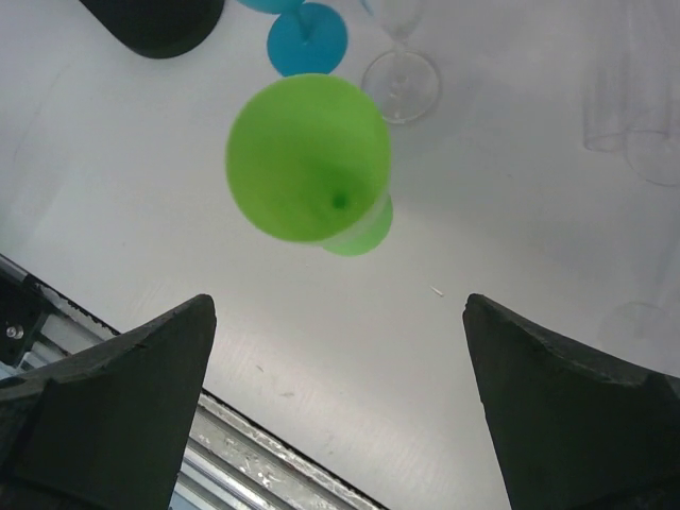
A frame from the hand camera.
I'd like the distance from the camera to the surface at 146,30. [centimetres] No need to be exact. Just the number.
38
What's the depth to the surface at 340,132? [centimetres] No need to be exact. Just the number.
24
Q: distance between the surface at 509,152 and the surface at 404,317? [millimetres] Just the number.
165
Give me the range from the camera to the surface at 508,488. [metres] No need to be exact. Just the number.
0.11
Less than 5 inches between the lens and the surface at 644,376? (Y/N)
Y.
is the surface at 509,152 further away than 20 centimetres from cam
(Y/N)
Y.
